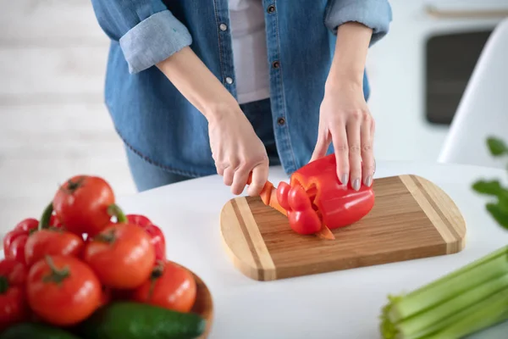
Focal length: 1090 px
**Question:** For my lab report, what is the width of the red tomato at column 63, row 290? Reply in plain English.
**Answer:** Looks like 0.08 metres.

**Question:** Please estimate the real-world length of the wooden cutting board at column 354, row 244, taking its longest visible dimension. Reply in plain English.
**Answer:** Estimated 0.30 metres.

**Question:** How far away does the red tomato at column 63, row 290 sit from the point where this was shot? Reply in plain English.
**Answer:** About 1.07 metres.

